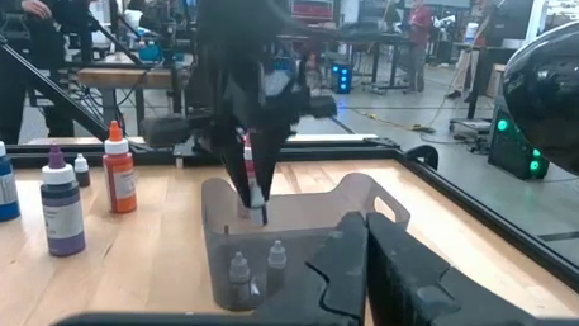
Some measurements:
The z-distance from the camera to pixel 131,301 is 399 mm.
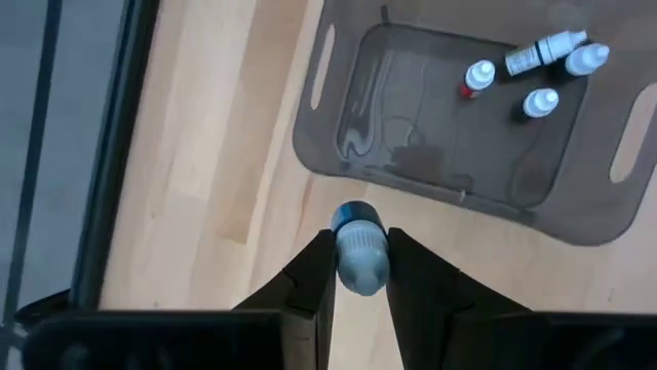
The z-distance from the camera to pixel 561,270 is 254 mm.
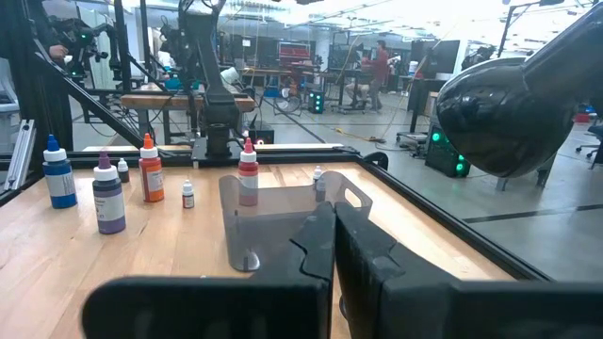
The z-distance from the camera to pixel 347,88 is 4730 mm.
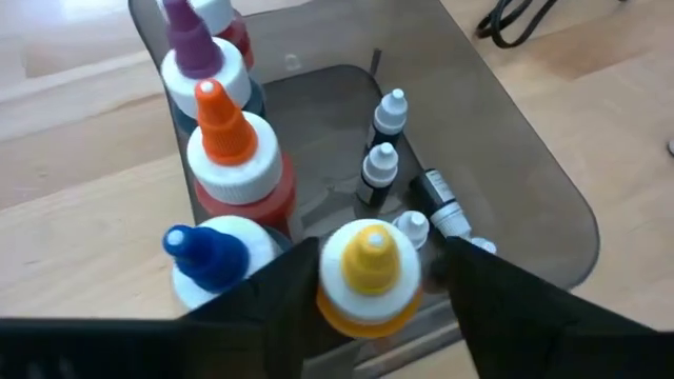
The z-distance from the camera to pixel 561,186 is 226 mm.
